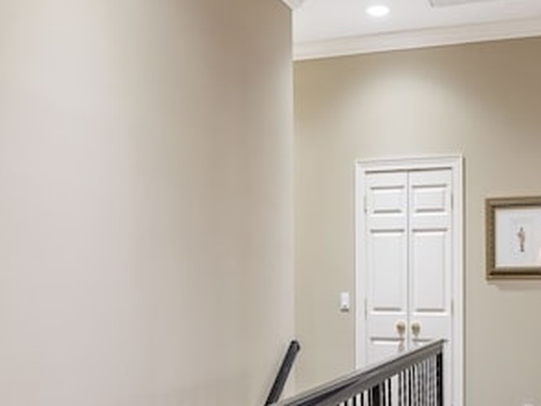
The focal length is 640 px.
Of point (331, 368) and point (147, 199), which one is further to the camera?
point (331, 368)

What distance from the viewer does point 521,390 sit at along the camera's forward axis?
4144 mm

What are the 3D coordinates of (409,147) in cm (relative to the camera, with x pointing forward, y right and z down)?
(469, 104, -40)

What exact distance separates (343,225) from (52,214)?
2.83 m

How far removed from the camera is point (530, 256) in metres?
4.22

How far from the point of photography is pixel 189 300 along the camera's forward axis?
2972mm

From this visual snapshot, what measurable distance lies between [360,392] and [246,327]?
120 centimetres

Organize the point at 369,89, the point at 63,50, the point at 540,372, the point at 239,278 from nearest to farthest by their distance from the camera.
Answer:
the point at 63,50 → the point at 239,278 → the point at 540,372 → the point at 369,89

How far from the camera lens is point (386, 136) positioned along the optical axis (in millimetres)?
4779

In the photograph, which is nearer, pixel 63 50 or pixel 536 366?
pixel 63 50

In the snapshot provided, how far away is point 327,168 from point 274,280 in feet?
4.87

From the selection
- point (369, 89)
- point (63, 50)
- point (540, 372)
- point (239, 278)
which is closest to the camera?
point (63, 50)

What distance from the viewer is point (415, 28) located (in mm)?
4675

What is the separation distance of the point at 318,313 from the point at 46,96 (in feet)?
9.71

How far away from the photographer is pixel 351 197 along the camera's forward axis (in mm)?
4842

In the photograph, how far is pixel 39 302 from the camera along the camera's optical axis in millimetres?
2222

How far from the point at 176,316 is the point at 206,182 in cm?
67

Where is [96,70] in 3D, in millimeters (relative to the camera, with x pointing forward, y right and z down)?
(2562, -607, -462)

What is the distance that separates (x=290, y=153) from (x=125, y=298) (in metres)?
1.70

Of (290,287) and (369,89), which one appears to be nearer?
(290,287)

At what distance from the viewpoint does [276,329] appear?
3689 mm

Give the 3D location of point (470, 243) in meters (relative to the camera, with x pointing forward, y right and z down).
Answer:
(4.45, 1.45, 0.28)

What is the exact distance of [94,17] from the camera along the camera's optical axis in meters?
2.58
